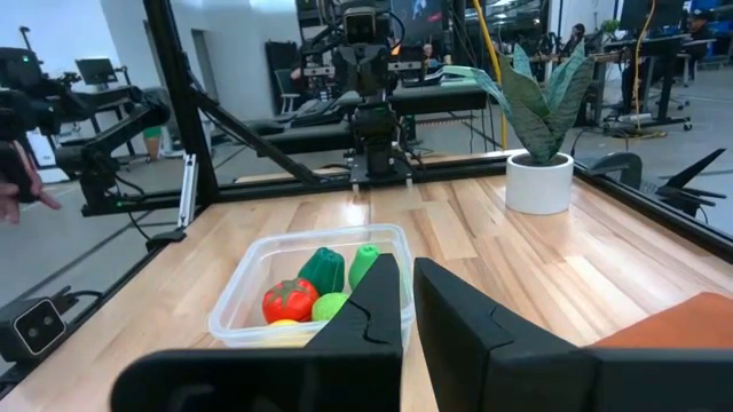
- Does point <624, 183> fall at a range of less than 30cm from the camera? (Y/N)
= N
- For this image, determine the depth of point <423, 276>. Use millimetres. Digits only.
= 94
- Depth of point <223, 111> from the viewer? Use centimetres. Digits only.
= 71.3
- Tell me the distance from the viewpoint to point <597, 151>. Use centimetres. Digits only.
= 343.6
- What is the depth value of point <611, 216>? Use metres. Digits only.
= 0.530
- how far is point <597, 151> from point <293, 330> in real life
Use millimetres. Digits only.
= 3920
